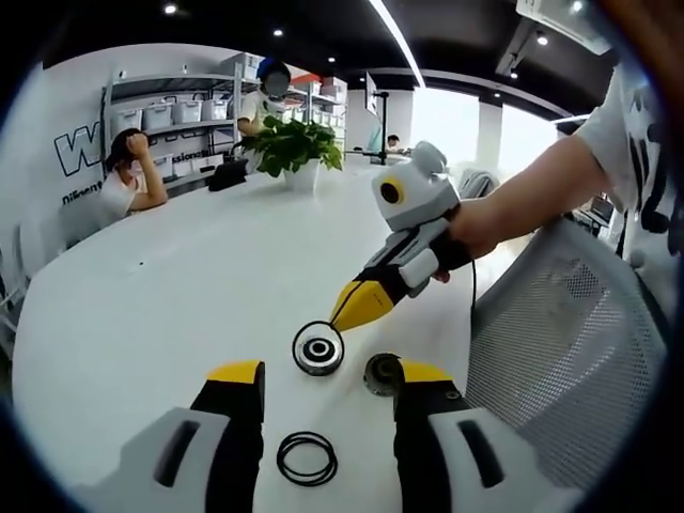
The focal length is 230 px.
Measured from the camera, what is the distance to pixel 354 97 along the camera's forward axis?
4.485 metres

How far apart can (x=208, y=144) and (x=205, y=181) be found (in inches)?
22.00

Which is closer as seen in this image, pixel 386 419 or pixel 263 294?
pixel 386 419

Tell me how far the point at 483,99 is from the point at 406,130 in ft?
7.110

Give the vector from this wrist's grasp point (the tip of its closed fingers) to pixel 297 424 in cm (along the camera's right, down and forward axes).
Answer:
(-3.9, 8.1, 3.9)

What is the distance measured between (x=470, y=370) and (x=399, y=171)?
0.242 metres

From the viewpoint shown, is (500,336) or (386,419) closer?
(386,419)

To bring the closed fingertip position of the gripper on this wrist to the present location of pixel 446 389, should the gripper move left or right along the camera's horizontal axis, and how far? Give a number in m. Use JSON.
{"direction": "right", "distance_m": 0.040}

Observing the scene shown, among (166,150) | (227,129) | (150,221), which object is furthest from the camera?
(227,129)

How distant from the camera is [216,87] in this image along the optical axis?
1.793 m

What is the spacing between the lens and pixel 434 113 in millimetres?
4062

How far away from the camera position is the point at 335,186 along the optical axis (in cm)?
92.3

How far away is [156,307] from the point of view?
0.841 ft

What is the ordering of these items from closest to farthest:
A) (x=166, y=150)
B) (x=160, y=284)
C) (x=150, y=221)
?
(x=160, y=284) → (x=150, y=221) → (x=166, y=150)

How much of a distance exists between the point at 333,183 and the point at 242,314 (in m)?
0.843

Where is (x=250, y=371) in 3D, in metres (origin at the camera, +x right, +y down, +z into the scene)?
(-0.043, 0.053, 0.094)

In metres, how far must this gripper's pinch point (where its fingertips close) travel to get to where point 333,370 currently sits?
0.102

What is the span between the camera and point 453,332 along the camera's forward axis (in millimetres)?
251

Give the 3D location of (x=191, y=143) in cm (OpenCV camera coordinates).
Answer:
(-178.4, -142.3, 204.2)

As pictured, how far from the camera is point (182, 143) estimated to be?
192.1 centimetres

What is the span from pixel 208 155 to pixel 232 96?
2.665 feet

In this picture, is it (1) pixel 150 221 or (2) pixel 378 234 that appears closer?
(2) pixel 378 234

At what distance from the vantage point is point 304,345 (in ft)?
0.693

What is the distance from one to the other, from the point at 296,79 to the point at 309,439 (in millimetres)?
4701

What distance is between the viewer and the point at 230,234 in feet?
1.580

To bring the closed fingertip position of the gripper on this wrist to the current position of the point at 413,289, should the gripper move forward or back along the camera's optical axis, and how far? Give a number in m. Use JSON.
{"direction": "forward", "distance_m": 0.064}

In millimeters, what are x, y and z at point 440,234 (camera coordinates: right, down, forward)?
(87, -23, 180)
